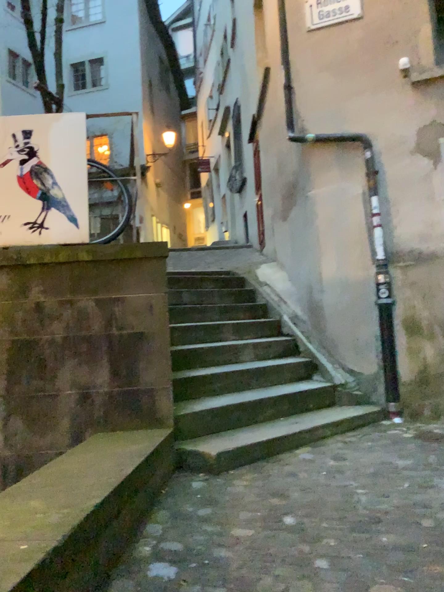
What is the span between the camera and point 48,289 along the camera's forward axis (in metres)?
3.13

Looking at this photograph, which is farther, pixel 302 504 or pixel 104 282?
pixel 104 282

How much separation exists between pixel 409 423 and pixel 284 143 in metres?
2.88

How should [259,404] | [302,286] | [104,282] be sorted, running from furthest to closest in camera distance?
[302,286] → [259,404] → [104,282]

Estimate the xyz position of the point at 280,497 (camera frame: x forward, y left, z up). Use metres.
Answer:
(2.50, -0.30, -1.07)

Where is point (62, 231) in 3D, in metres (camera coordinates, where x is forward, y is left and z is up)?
(3.21, 1.05, 0.38)

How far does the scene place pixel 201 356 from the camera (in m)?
4.07

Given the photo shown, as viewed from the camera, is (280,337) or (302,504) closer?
(302,504)

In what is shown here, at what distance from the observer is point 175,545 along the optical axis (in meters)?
2.07

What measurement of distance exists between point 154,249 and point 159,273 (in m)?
0.15

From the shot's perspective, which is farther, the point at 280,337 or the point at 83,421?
the point at 280,337

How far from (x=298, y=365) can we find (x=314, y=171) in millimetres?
1829

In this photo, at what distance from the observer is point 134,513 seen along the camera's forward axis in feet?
7.15

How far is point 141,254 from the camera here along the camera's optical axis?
3125 millimetres

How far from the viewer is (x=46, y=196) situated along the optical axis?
321cm

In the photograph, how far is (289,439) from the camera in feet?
10.7

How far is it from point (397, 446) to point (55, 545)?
234 centimetres

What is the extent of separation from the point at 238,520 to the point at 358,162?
324 cm

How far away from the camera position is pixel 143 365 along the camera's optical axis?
10.1ft

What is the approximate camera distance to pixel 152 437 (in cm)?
274

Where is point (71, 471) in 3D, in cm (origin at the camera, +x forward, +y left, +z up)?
(221, 68, -83)

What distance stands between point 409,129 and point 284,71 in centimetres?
135

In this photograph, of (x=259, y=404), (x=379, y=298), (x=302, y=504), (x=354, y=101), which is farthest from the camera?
(x=354, y=101)
